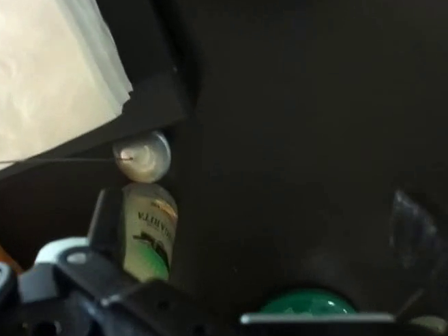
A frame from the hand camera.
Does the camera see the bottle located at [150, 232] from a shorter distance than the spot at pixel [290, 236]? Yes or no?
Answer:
Yes.
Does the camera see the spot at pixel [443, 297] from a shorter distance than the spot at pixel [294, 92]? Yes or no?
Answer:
Yes.
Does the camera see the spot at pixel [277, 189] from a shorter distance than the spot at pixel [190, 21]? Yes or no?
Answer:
No.
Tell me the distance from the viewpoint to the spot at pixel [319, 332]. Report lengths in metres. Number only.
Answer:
0.097
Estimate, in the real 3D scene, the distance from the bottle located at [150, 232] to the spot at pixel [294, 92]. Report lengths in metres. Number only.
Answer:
0.123
